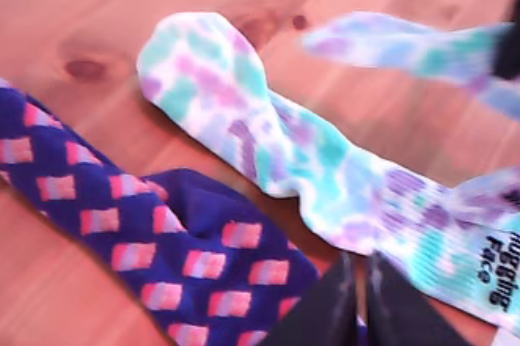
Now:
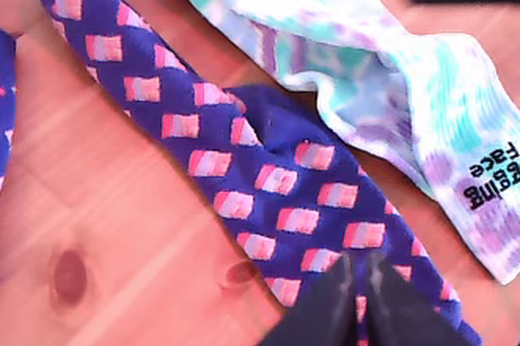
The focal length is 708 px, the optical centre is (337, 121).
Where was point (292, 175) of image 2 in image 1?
[221, 257]
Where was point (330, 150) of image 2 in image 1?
[257, 227]
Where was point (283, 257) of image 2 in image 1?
[217, 344]
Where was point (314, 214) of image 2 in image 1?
[246, 295]
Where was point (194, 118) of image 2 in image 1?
[113, 212]
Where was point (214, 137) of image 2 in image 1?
[136, 228]
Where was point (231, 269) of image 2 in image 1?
out of view
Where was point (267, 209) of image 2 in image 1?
[197, 296]
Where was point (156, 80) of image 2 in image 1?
[70, 178]
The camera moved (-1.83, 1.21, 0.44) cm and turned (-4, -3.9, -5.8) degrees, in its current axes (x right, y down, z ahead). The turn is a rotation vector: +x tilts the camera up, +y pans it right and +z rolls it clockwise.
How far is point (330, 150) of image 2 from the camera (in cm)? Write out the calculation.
In image 1: (257, 227)
Lens distortion: small
Without the rotation = (257, 227) rotated by (4, 3.9, 5.8) degrees = (298, 170)
Disparity in x = 298 - 330 = -32 px
Pixels from centre = 298 - 337 = -39 px
Depth = (focal length * move right - pixels from centre * move ahead) / disparity = (708 * (-1.83) - (-39) * 0.44) / (-32) = (-1295.64 - (-17.16)) / (-32) = -1278.48 / (-32) = 40.0 cm
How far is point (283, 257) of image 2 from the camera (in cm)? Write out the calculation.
In image 1: (217, 344)
Lens distortion: small
Without the rotation = (217, 344) rotated by (4, 3.9, 5.8) degrees = (249, 279)
Disparity in x = 249 - 283 = -34 px
Pixels from centre = 249 - 337 = -88 px
Depth = (focal length * move right - pixels from centre * move ahead) / disparity = (708 * (-1.83) - (-88) * 0.44) / (-34) = (-1295.64 - (-38.72)) / (-34) = -1256.92 / (-34) = 37.0 cm
